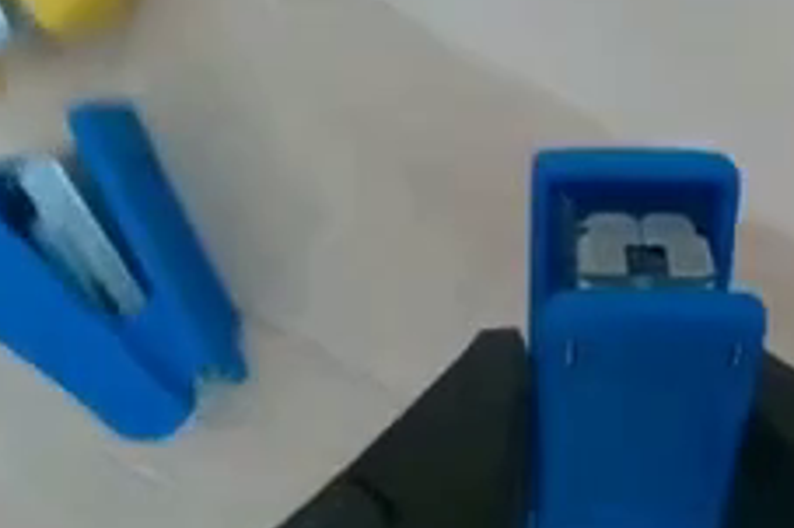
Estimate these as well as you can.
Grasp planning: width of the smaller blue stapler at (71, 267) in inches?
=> 1.0 inches
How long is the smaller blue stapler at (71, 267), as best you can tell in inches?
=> 1.5 inches
